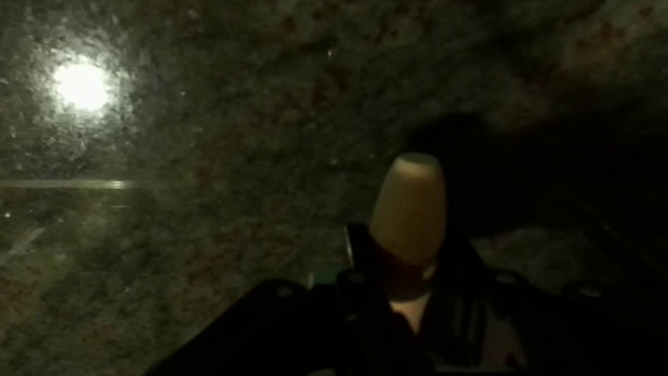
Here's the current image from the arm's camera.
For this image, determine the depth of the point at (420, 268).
About 15.5 cm.

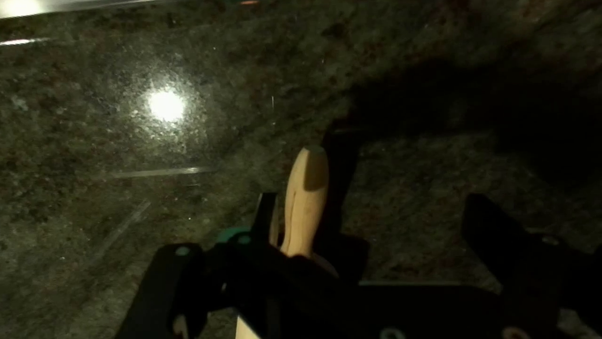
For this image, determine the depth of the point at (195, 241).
About 25.7 cm.

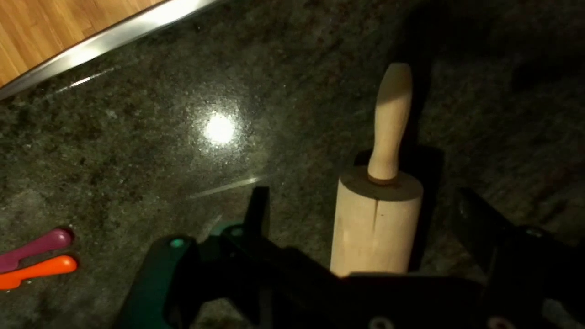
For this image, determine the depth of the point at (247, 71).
About 27.2 cm.

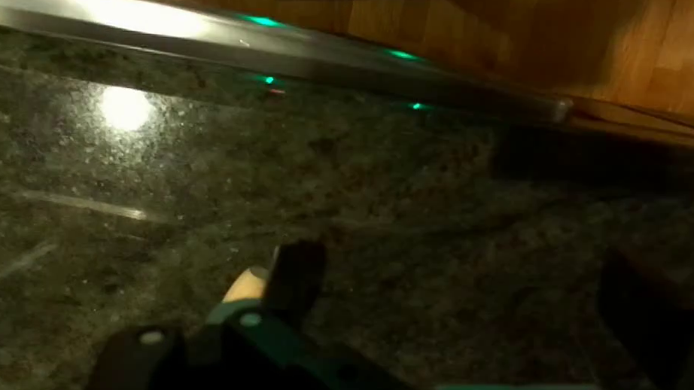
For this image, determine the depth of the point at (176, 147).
About 27.4 cm.

